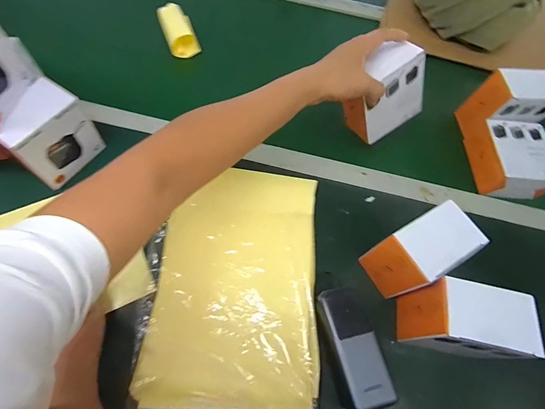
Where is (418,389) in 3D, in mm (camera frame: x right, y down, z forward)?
(301, 384, 704)

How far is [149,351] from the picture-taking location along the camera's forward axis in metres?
0.377

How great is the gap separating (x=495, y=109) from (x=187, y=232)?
519mm

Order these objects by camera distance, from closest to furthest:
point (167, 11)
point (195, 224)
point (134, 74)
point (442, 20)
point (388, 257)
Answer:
point (388, 257) → point (195, 224) → point (167, 11) → point (442, 20) → point (134, 74)

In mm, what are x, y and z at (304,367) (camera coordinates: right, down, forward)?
(36, 192, 393)

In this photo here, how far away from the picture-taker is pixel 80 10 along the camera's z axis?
0.768 metres

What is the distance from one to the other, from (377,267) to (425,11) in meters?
0.575

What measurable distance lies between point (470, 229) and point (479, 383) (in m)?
0.388

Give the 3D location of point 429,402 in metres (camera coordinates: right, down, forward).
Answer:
(0.310, 0.391, 0.674)

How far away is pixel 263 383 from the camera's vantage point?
384 mm

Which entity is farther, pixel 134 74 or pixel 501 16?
pixel 134 74

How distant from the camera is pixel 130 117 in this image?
20.23 inches

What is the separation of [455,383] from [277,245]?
48.0cm

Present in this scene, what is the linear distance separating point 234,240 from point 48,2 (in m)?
0.772

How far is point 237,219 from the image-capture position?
1.557ft

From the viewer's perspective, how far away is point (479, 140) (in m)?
0.552

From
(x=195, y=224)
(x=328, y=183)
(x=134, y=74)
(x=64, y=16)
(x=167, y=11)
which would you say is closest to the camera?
(x=195, y=224)

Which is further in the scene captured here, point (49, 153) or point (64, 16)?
point (64, 16)

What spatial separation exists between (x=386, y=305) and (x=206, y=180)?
0.306m

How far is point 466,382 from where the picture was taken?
0.633 metres

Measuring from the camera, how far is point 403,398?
0.719 m

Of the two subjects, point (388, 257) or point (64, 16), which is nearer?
point (388, 257)

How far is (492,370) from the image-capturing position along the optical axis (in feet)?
1.971
